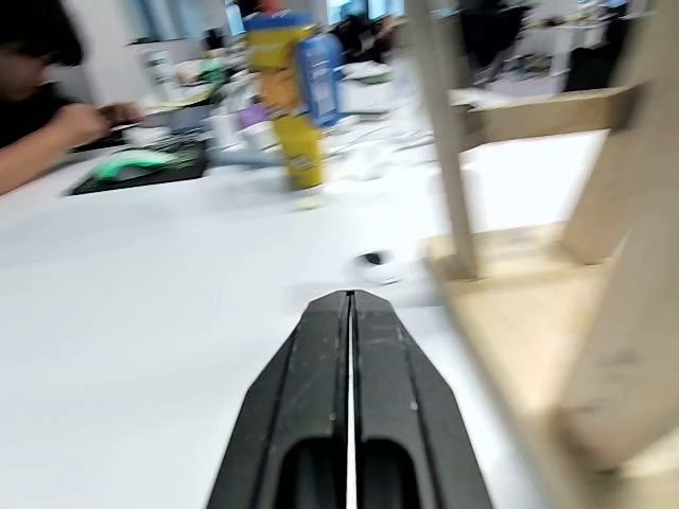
what is distance of the table seen at column 149, row 287 to the camera
[inches] Tell me briefly.
About 12.2 inches from the camera.
what is distance of the surface at column 209, row 261 to the camera
[inches] Tell me briefly.
About 13.5 inches from the camera.
Say the depth of the surface at column 83, row 440. [inches] Answer in a sentence.
I'd say 7.5 inches.
Does the surface at column 537, row 317 appear deeper in the image than the surface at column 572, row 481? Yes or no?
Yes.
Which one's further back, the surface at column 474, row 425 or the surface at column 264, row 273? Answer in a sentence.
The farther one is the surface at column 264, row 273.
Checking: how far is the surface at column 263, row 379 from my camera right now, in inches? Tell me briefly.
Roughly 2.5 inches from the viewpoint.
What's the length of the vector from the table seen at column 149, row 287 to the surface at column 572, row 481, in inches? Answer in a sentence.
They're about 13.6 inches apart.
